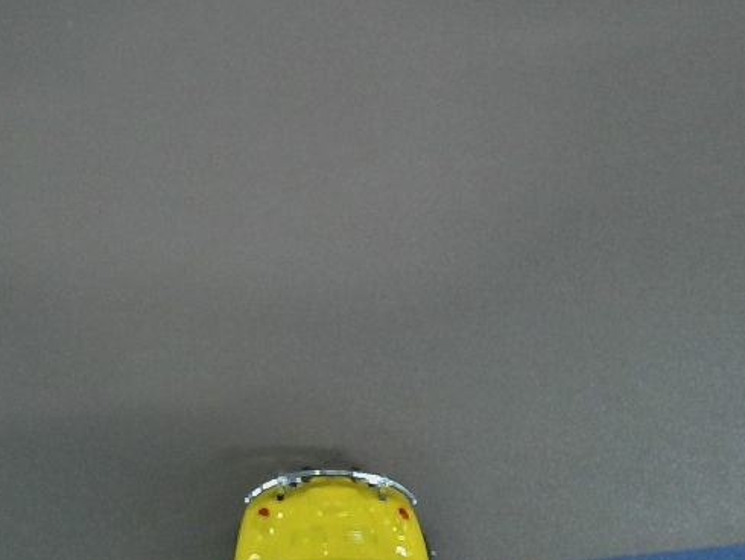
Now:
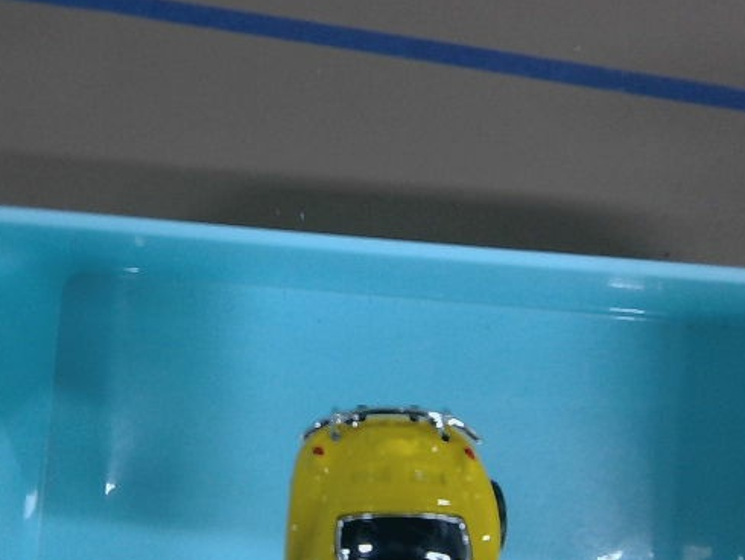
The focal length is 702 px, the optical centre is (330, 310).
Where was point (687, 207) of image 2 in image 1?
out of view
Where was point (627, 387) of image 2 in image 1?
out of view
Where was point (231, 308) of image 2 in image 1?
out of view
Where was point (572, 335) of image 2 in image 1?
out of view
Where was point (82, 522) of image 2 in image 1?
out of view
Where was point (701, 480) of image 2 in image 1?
out of view
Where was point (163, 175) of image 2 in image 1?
out of view
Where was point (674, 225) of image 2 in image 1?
out of view
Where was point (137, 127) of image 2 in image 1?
out of view
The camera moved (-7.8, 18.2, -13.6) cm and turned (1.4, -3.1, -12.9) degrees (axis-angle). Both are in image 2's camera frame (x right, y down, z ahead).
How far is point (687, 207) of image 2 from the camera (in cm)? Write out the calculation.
Same point in image 1: out of view, so can't triangulate
Estimated depth ≈ 31.5 cm
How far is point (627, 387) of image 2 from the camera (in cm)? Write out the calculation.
Same point in image 1: out of view, so can't triangulate
Estimated depth ≈ 30.8 cm
